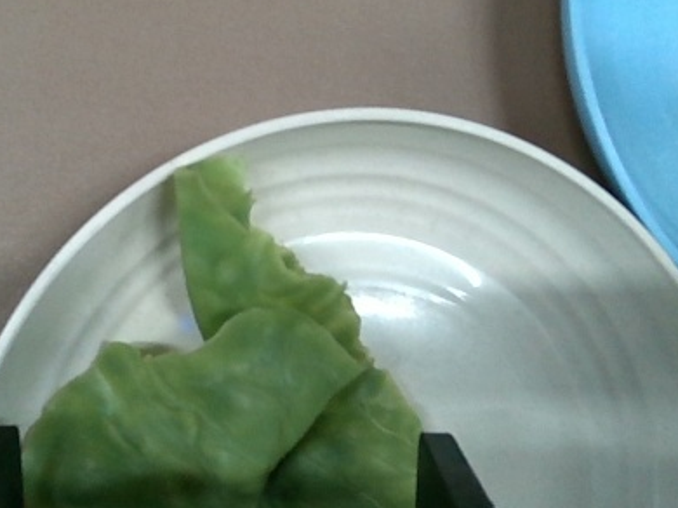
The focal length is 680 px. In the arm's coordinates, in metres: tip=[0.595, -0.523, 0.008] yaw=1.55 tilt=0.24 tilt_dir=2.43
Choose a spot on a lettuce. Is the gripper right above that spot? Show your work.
Lettuce: at (223, 481)
Where the gripper would land: (220, 464)
Error right in the image ≈ 0.000 m
Error up in the image ≈ -0.002 m
Image right, in the arm's axes = (cos(yaw), sin(yaw)) = (cos(1.55), sin(1.55)) = (0.021, 1.000)
Image up, in the arm's axes = (-sin(yaw), cos(yaw)) = (-1.000, 0.021)
Move = error right × image right + error up × image up = 0.000 × (0.021, 1.000) + (-0.002) × (-1.000, 0.021) = (0.002, 0.000) m
New position = tip + move = (0.595, -0.523) + (0.002, 0.000) = (0.597, -0.523) m
Length of the move = √(0.002² + 0.000²) = 0.002 m
Lined up (within 0.02 m)? 0.002 < 0.02, so yes
